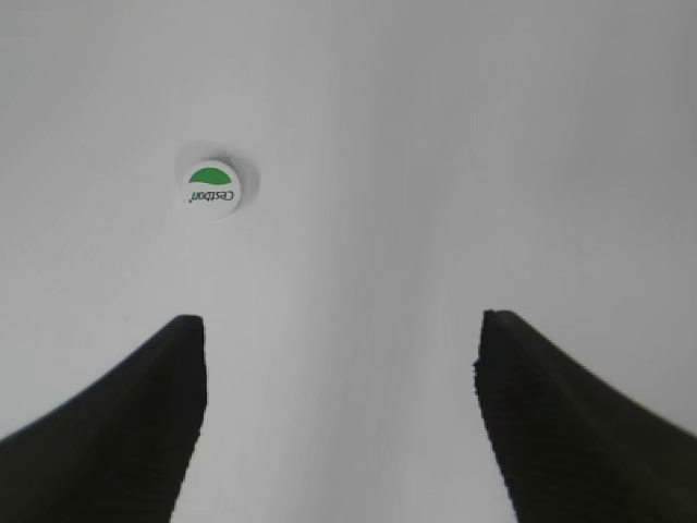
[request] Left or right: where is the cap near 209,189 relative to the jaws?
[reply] Left
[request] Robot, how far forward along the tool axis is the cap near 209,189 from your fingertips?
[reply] 16.8 centimetres
